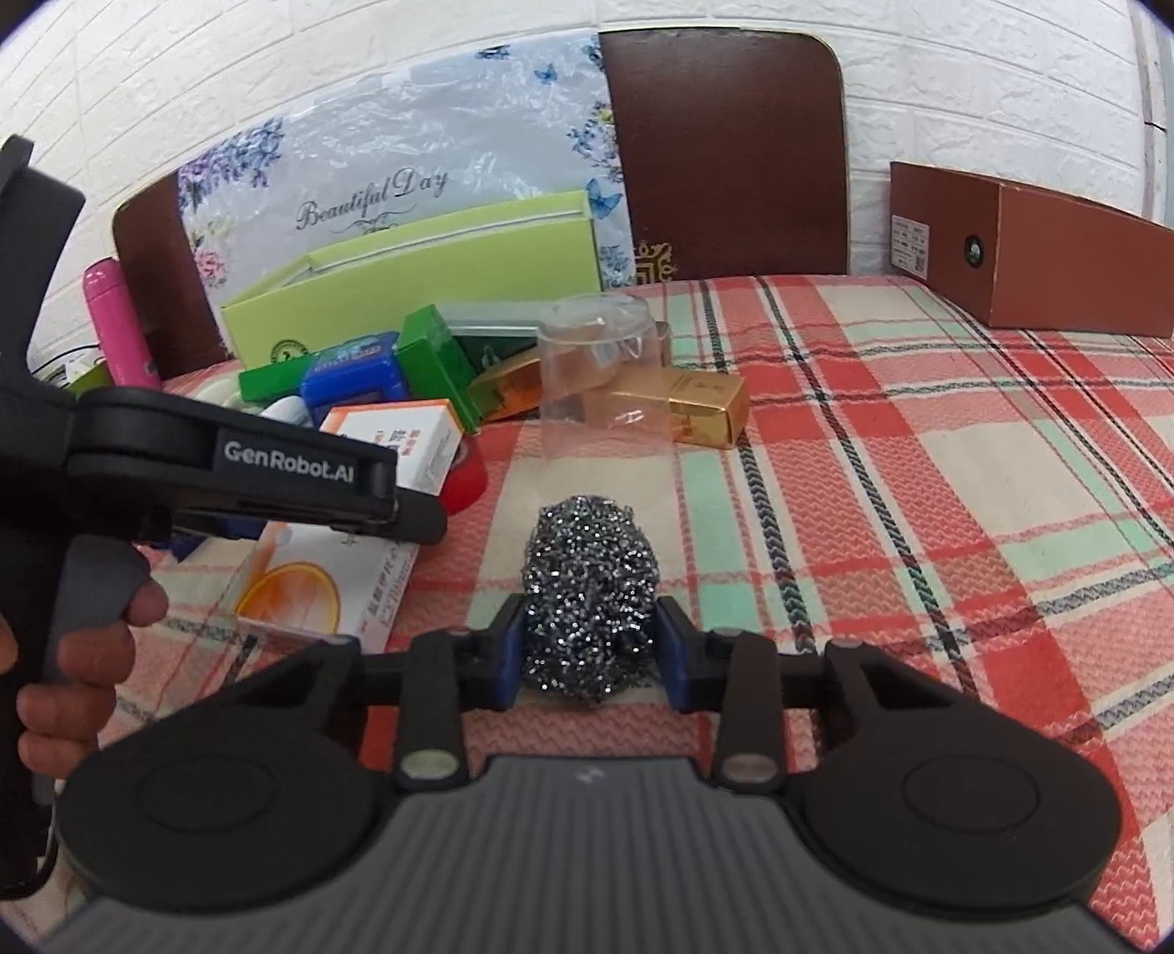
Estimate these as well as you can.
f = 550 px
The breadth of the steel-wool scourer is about 32 millimeters.
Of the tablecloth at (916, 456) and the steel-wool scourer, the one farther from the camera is the tablecloth.
